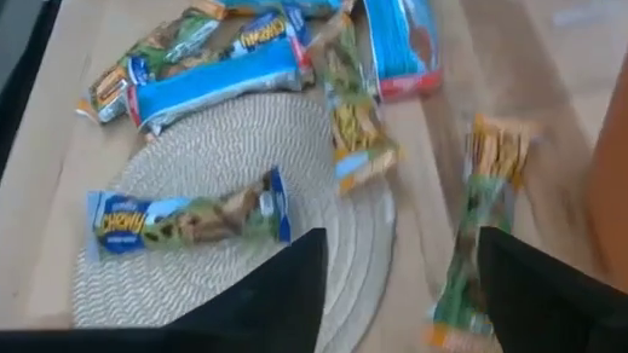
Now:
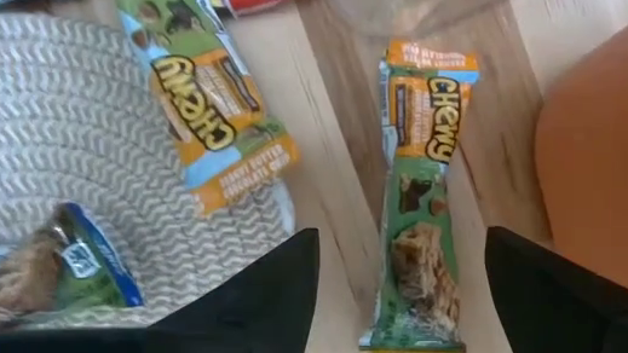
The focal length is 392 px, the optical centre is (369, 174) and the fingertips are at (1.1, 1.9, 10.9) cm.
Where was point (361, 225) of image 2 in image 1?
[441, 230]
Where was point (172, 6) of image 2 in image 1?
[350, 82]
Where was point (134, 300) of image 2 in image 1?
[286, 237]
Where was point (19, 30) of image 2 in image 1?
[273, 100]
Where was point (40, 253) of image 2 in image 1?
[250, 191]
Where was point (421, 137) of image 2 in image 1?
[488, 163]
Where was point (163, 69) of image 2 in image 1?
[338, 106]
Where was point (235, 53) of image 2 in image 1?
[378, 110]
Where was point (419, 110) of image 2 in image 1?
[488, 148]
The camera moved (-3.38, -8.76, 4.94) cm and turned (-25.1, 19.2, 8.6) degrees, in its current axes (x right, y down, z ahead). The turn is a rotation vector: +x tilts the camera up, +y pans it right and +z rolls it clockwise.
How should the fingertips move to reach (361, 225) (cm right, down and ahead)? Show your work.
In image 1: (441, 230)
Lens distortion: small
With the camera's turn undone = (441, 230) rotated by (25.1, -19.2, -8.6) degrees = (301, 52)
Disparity in y = 52 - 225 = -173 px
Pixels from centre = 52 - 174 = -122 px
Depth = (focal length * move down - pixels from centre * move ahead) / disparity = (392 * (-8.76) - (-122) * 4.94) / (-173) = (-3433.92 - (-602.68)) / (-173) = -2831.24 / (-173) = 16.4 cm
Right of the camera = (x - centre x) * depth / focal length = (361 - 369) * 16.4 / 392 = -0.3 cm
Down from the camera = (y - centre y) * depth / focal length = (225 - 174) * 16.4 / 392 = 2.1 cm
Offset = (right, down, depth) - fingertips = (-0.3, 2.1, 16.4) - (1.1, 1.9, 10.9) = (-1.4, 0.2, 5.5) cm
Between the fingers? no
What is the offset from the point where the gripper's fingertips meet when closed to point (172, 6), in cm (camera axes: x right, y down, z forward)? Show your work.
In image 1: (350, 82)
Lens distortion: small
With the camera's turn undone = (350, 82) rotated by (25.1, -19.2, -8.6) degrees = (150, -141)
Disparity in y = -141 - 6 = -147 px
Pixels from centre = -141 - 174 = -315 px
Depth = (focal length * move down - pixels from centre * move ahead) / disparity = (392 * (-8.76) - (-315) * 4.94) / (-147) = (-3433.92 - (-1556.1)) / (-147) = -1877.82 / (-147) = 12.8 cm
Right of the camera = (x - centre x) * depth / focal length = (172 - 369) * 12.8 / 392 = -6.4 cm
Down from the camera = (y - centre y) * depth / focal length = (6 - 174) * 12.8 / 392 = -5.5 cm
Offset = (right, down, depth) - fingertips = (-6.4, -5.5, 12.8) - (1.1, 1.9, 10.9) = (-7.5, -7.4, 1.9) cm
Between the fingers? no
